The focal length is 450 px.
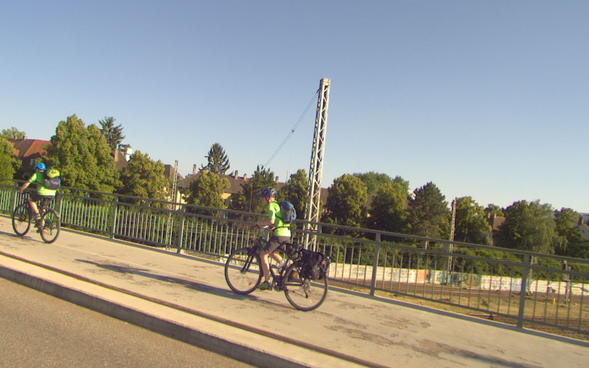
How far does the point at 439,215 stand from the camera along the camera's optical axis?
81971 mm

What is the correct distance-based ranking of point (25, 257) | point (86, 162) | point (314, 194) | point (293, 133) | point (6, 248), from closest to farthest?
point (25, 257) → point (6, 248) → point (314, 194) → point (293, 133) → point (86, 162)

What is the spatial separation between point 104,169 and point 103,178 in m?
1.78

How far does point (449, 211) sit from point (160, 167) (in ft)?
169

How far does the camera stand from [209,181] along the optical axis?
76657mm

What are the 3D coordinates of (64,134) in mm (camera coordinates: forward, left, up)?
(66863, 36098, 7617)

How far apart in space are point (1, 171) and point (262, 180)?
3633 cm

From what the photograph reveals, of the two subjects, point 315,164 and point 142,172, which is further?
point 142,172

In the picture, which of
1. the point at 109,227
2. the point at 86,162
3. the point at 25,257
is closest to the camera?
the point at 25,257

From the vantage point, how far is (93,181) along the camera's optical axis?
67025 millimetres

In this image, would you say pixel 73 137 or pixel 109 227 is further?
pixel 73 137

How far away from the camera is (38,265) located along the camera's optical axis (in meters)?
6.76

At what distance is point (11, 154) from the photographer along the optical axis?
220 ft

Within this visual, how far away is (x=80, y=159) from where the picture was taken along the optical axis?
2612 inches

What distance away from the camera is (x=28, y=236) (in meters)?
9.55

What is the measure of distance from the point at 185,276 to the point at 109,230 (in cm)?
522

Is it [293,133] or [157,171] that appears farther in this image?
[157,171]

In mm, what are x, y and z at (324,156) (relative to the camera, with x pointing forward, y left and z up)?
(20721, -1304, 1183)

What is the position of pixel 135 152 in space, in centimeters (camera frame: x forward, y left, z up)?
(7438, 2720, 532)

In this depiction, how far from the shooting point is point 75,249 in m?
9.04

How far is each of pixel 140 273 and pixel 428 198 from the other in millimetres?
79351

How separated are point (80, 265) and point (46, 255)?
3.26 feet

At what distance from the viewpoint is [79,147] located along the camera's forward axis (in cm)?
6676
